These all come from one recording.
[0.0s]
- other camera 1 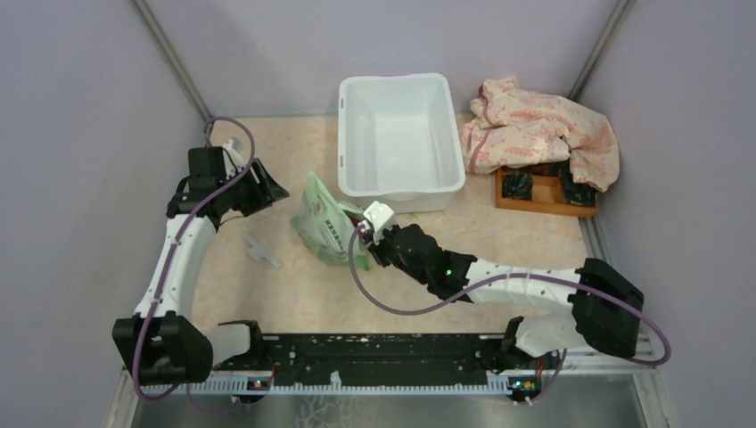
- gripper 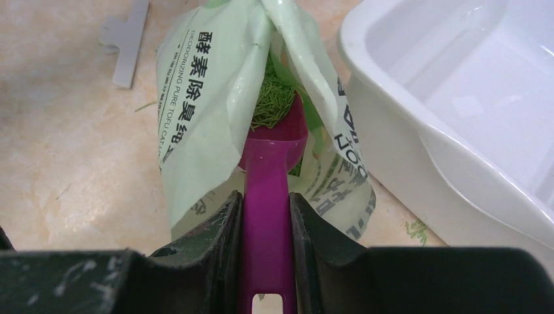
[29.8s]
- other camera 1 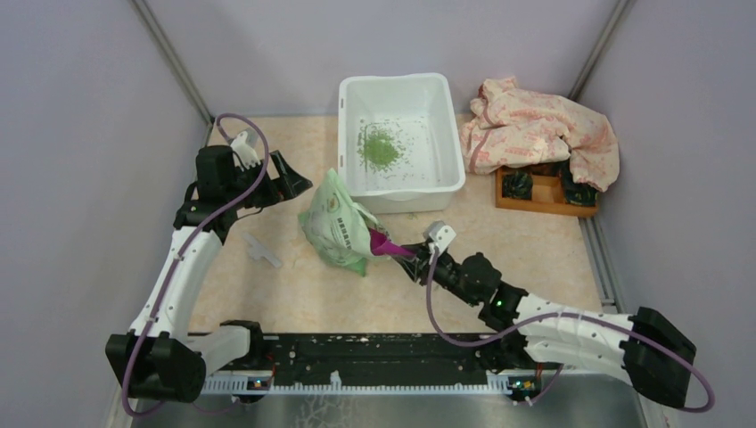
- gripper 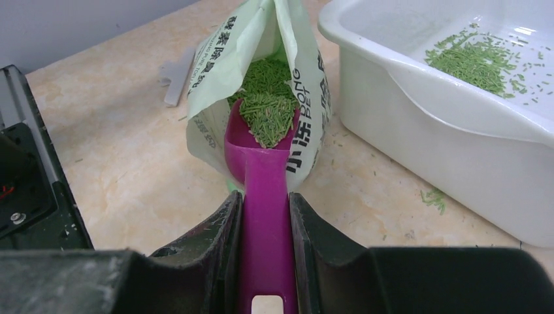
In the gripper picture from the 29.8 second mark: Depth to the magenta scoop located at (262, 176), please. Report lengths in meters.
0.148 metres

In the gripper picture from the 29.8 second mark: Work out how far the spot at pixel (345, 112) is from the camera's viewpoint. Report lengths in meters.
0.350 metres

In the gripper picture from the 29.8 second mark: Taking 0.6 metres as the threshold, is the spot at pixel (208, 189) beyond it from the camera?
no

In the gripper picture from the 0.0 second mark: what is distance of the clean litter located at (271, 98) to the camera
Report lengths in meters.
0.173 metres

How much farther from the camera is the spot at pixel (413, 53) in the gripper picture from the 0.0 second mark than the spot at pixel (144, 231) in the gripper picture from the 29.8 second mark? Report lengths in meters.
0.086 metres

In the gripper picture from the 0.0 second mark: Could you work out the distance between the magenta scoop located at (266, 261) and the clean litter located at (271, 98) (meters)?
0.101 metres

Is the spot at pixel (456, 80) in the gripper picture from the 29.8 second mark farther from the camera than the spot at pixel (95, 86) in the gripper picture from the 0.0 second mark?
no

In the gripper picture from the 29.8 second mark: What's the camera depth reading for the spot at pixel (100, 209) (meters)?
0.340 metres

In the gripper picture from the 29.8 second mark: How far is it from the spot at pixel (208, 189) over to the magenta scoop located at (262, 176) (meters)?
0.212 metres

